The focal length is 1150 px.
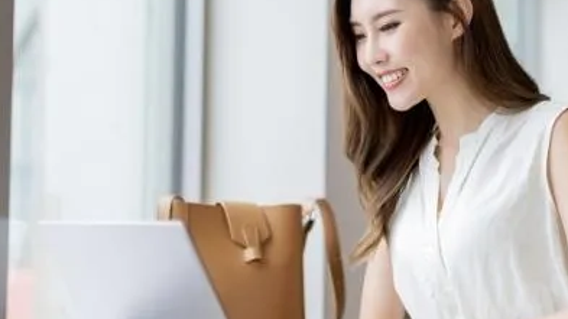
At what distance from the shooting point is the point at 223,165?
2.03m

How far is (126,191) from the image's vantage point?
2.04 metres

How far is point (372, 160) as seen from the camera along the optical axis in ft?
5.27

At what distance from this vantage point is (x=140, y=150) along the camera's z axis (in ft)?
6.74

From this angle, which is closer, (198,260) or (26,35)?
(198,260)

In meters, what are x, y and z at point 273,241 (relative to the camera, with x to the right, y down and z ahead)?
(-0.01, 0.11, 1.56)

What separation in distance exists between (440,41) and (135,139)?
29.9 inches

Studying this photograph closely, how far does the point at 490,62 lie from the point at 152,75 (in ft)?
2.49

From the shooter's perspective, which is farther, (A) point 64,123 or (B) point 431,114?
(A) point 64,123

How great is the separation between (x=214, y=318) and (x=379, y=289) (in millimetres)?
462

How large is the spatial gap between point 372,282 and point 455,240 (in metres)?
0.21

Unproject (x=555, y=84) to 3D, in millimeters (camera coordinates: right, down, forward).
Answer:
(884, -245, 3746)

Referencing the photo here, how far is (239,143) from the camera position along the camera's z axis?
201 centimetres

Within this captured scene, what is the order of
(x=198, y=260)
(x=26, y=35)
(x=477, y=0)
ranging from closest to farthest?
(x=198, y=260) < (x=477, y=0) < (x=26, y=35)

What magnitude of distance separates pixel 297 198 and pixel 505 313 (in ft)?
1.90

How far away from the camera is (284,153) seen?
1963mm

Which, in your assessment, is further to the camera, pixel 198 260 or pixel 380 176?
pixel 380 176

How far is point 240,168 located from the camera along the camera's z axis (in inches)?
78.9

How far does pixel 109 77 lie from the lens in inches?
79.8

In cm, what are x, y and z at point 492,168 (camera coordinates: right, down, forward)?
(26, 1, 146)

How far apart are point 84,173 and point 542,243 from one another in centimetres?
86

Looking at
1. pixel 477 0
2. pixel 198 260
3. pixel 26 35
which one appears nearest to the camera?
pixel 198 260

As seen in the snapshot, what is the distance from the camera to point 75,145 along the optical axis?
195 cm
